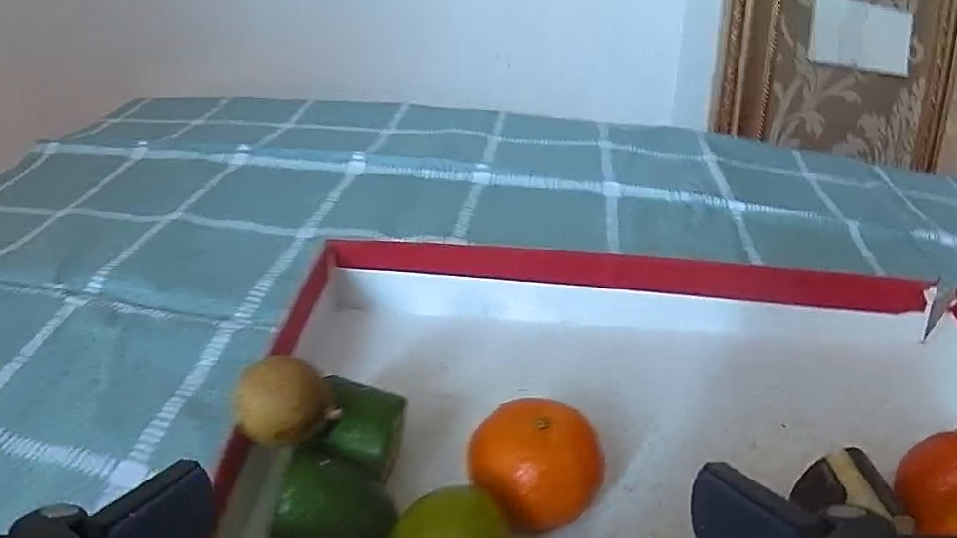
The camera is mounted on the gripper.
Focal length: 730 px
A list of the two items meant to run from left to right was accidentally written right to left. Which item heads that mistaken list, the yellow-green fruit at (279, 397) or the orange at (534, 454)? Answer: the orange
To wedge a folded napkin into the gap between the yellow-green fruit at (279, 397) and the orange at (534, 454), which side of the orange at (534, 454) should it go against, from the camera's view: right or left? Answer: left
